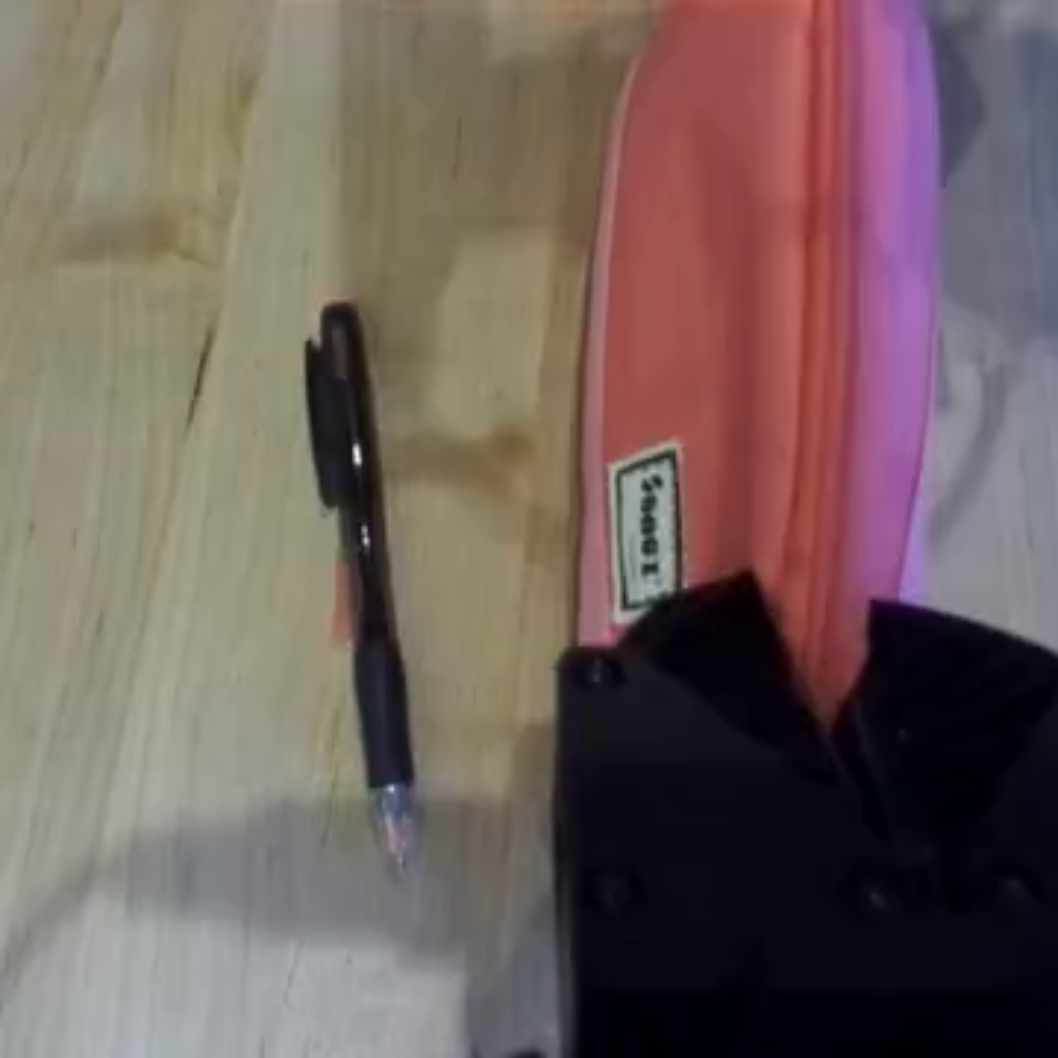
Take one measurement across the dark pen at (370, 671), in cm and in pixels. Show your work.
True size ≈ 14.3 cm
Opposite edges: (328, 308), (394, 868)
Size in the image = √((394 − 328)² + (868 − 308)²) = 564 px
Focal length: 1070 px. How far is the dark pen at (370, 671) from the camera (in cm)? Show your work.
Distance from the camera = focal length × true size ÷ size in the image = 1070 × 14.3 ÷ 564 = 27.1 cm
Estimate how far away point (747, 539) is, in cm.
18.8
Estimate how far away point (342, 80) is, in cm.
32.1
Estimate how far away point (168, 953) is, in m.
0.237
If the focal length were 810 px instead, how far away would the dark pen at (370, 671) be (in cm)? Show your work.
Distance from the camera = focal length × true size ÷ size in the image = 810 × 14.3 ÷ 564 = 20.5 cm
